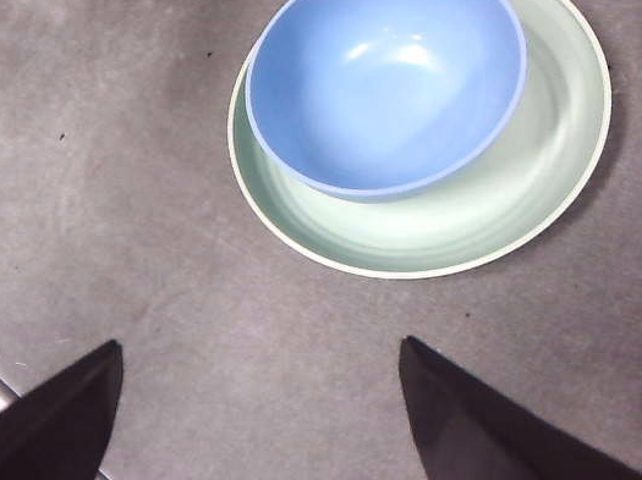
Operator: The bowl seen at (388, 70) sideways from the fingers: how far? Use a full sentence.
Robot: Measured sideways from the fingers, the position of the bowl seen at (388, 70) is 8 cm to the right.
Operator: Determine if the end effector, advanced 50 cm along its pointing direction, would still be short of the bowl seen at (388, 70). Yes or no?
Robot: no
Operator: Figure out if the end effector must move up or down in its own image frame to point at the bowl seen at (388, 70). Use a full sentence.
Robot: In the camera picture, the vertical way to aim at the bowl seen at (388, 70) is up.
